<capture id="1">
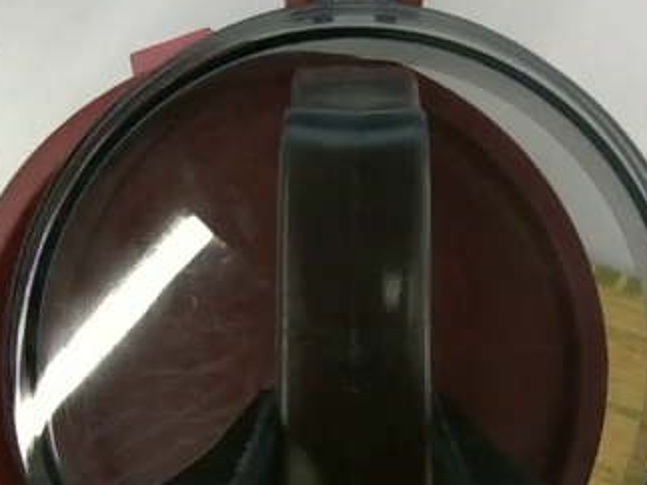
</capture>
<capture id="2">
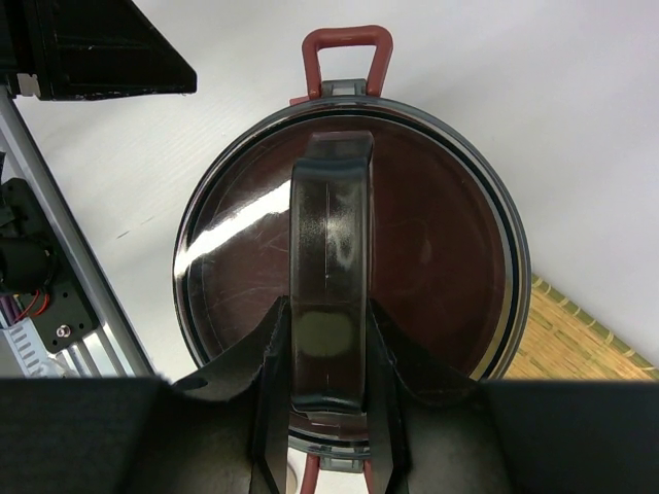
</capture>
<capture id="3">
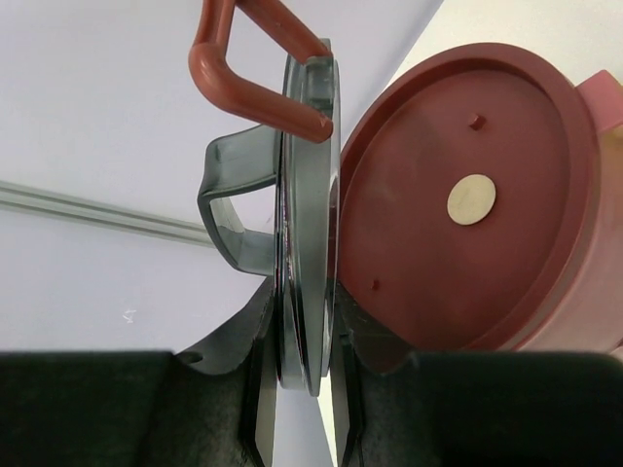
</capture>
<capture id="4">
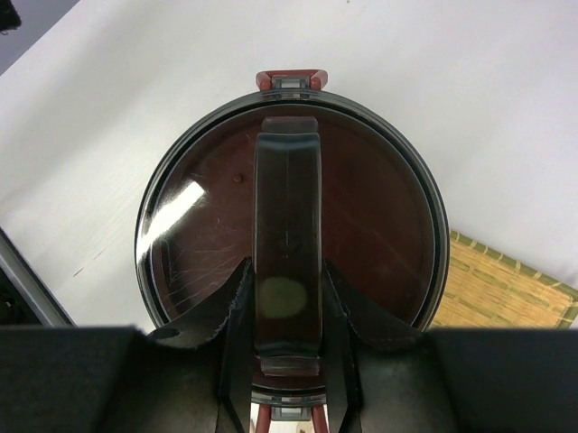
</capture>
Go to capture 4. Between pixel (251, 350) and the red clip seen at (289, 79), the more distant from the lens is the red clip seen at (289, 79).
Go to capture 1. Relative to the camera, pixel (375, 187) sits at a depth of 12.5 cm.
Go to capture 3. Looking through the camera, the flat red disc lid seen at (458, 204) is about 15.4 cm away.
